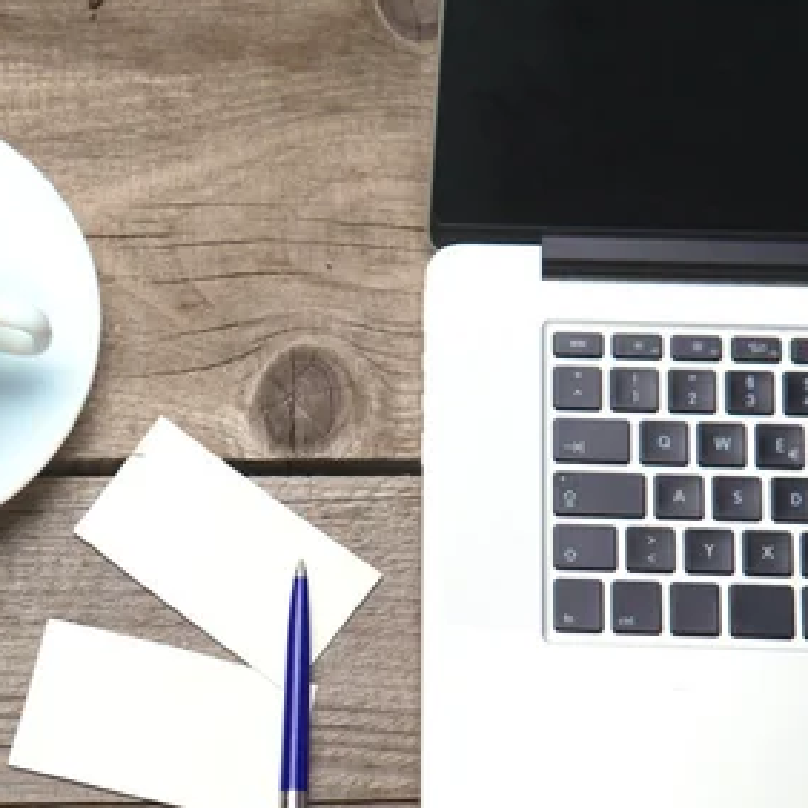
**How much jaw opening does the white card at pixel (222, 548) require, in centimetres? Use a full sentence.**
Measured across, the white card at pixel (222, 548) comes to 4.9 centimetres.

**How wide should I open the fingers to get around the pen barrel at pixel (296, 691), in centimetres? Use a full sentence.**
The true width of the pen barrel at pixel (296, 691) is 0.9 centimetres.

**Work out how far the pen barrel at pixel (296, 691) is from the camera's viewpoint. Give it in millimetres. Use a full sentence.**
The distance between the lens and the pen barrel at pixel (296, 691) is 873 millimetres.

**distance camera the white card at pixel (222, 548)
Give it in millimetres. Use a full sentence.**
Seen from the camera, the white card at pixel (222, 548) lies at a depth of 893 millimetres.

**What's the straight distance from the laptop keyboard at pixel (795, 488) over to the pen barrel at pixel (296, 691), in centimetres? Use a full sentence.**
The distance from the laptop keyboard at pixel (795, 488) to the pen barrel at pixel (296, 691) is 17.2 centimetres.

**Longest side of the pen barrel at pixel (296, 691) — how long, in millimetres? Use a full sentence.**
In real life, the pen barrel at pixel (296, 691) is about 68 millimetres long.

